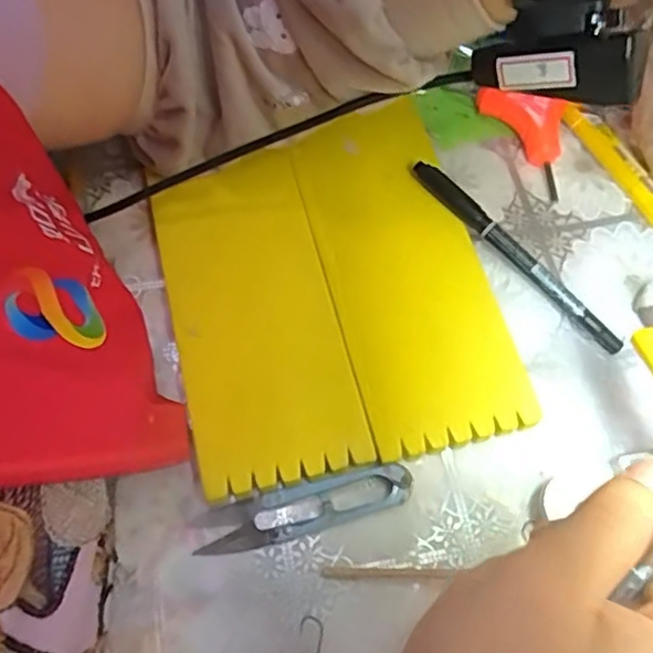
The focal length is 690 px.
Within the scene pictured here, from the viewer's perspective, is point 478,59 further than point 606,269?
No

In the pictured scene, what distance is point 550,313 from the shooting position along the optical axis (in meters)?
0.363

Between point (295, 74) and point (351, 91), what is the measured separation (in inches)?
1.13

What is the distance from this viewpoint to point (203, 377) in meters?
0.327

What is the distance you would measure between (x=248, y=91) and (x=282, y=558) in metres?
0.224

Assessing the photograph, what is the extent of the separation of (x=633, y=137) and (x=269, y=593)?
1.024 feet

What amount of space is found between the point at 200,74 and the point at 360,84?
80mm

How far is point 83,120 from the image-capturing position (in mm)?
353

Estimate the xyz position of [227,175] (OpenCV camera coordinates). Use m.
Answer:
(-0.055, -0.084, 0.382)

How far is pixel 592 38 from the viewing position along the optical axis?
0.293 metres

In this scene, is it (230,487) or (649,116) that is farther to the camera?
(649,116)

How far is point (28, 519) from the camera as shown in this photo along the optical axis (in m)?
0.238

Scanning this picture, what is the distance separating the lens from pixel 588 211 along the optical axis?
1.305ft

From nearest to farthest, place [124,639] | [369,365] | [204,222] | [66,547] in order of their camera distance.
[66,547] → [124,639] → [369,365] → [204,222]

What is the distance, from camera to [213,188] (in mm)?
377

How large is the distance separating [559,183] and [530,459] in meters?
0.166

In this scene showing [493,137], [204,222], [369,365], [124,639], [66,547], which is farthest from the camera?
[493,137]

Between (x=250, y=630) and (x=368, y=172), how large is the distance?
0.242 metres

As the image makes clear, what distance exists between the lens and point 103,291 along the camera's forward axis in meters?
0.304

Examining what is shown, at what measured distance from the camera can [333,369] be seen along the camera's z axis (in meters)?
0.331

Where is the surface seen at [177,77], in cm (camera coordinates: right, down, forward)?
(-7.0, -11.7, 32.3)

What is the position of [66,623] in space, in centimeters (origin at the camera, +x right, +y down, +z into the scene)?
(-9.9, 11.3, 25.9)

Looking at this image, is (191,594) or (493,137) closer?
(191,594)
